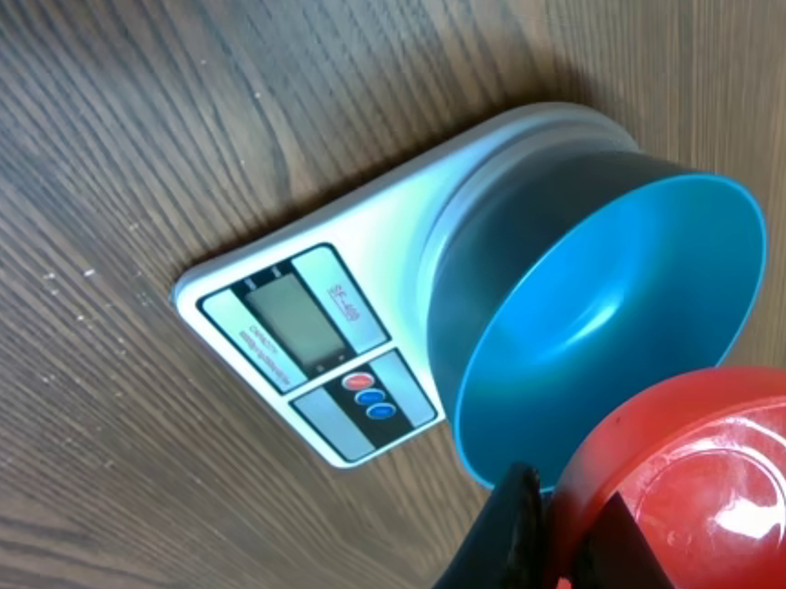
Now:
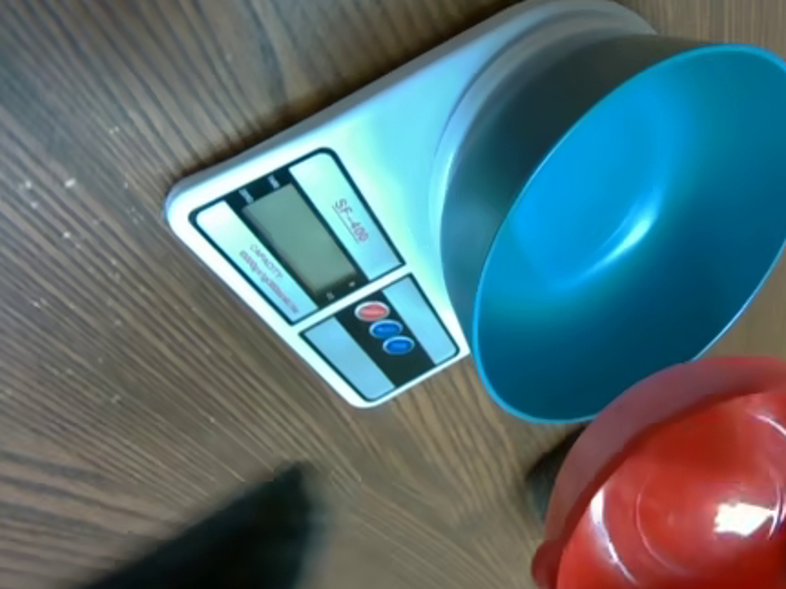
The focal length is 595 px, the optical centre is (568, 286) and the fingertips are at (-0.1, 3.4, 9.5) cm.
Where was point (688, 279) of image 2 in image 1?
[652, 360]
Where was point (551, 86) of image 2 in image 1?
[535, 201]
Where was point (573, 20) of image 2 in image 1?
[558, 129]
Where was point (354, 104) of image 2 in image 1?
[354, 203]
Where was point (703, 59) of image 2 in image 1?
[673, 185]
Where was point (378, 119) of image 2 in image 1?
[375, 216]
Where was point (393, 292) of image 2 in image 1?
[378, 364]
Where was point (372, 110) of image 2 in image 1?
[370, 208]
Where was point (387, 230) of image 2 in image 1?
[377, 311]
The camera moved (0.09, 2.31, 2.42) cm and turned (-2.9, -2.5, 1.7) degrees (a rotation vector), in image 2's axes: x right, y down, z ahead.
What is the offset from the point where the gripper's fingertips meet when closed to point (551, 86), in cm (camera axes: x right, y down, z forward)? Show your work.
Match in image 1: (535, 201)
Lens distortion: small
Corrected for the turn = (535, 201) rotated by (2.9, 2.5, -1.7) degrees = (558, 171)
Parallax in y = 171 - 86 = 85 px
Pixels from centre = 171 - 286 = -115 px
Depth = (focal length · move down - pixels from centre · move ahead) / parallax = (595 · 2.31 - (-115) · 2.42) / 85 = (1374.45 - (-278.3)) / 85 = 1652.75 / 85 = 19.4 cm
Right of the camera = (x - centre x) · depth / focal length = (551 - 568) · 19.4 / 595 = -0.6 cm
Down from the camera = (y - centre y) · depth / focal length = (86 - 286) · 19.4 / 595 = -6.5 cm
From the fingertips = (right, down, depth) - fingertips = (-0.6, -6.5, 19.4) - (-0.1, 3.4, 9.5) = (-0.5, -9.9, 9.9) cm
Would closing now pinch that exact spot? no
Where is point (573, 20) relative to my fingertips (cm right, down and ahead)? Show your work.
Match in image 1: (558, 129)
Lens distortion: small
Corrected for the turn = (558, 129) rotated by (2.9, 2.5, -1.7) degrees = (579, 96)
Parallax in y = 96 - 20 = 76 px
Pixels from centre = 96 - 286 = -190 px
Depth = (focal length · move down - pixels from centre · move ahead) / parallax = (595 · 2.31 - (-190) · 2.42) / 76 = (1374.45 - (-459.8)) / 76 = 1834.25 / 76 = 24.1 cm
Right of the camera = (x - centre x) · depth / focal length = (573 - 568) · 24.1 / 595 = 0.2 cm
Down from the camera = (y - centre y) · depth / focal length = (20 - 286) · 24.1 / 595 = -10.8 cm
From the fingertips = (right, down, depth) - fingertips = (0.2, -10.8, 24.1) - (-0.1, 3.4, 9.5) = (0.3, -14.2, 14.6) cm
Would closing now pinch that exact spot? no
